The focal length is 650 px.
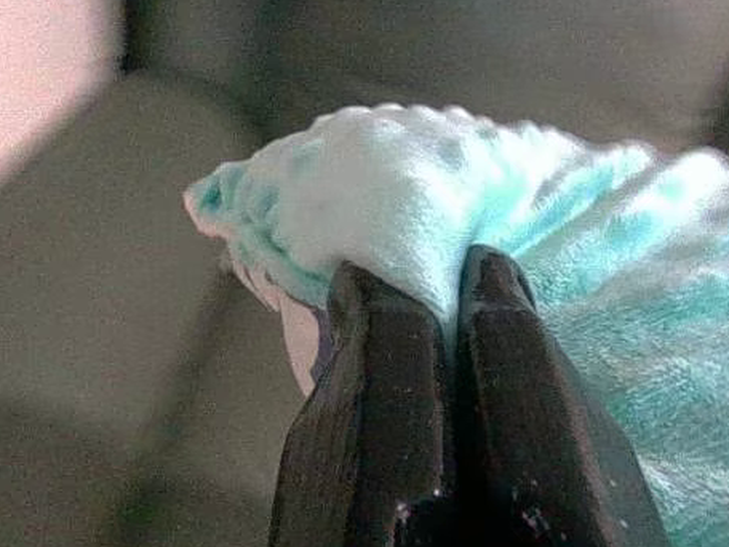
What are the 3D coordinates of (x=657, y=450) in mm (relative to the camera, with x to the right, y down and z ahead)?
(37, 22, 82)

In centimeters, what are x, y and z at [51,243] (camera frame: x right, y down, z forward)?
(-22.2, -2.1, 46.9)

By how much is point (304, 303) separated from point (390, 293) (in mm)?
35

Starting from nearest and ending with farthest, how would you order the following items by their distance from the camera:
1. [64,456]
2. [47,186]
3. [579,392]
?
1. [579,392]
2. [64,456]
3. [47,186]

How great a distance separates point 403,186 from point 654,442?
0.159ft

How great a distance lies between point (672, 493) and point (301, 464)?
44 millimetres

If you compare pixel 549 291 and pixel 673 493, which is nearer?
pixel 673 493

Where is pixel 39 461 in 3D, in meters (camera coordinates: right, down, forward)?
(-0.182, 0.105, 0.376)

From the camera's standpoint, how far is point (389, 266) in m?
0.085

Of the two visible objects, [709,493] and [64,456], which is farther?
[64,456]

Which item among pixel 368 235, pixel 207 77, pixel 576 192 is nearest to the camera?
pixel 368 235

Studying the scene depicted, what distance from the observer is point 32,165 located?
523 millimetres

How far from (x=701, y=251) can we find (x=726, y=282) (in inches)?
0.51

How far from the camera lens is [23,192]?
49.4cm

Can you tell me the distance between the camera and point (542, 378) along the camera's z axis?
0.066m

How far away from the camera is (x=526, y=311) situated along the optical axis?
76 mm

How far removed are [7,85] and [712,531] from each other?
54.2 centimetres

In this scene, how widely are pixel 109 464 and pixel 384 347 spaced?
407 mm

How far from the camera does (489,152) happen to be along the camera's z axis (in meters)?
0.125

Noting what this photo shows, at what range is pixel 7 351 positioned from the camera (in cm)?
39.9

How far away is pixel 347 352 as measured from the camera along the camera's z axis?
7.2cm

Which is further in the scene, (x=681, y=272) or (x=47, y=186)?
(x=47, y=186)

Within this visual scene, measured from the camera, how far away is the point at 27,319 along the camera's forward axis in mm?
420
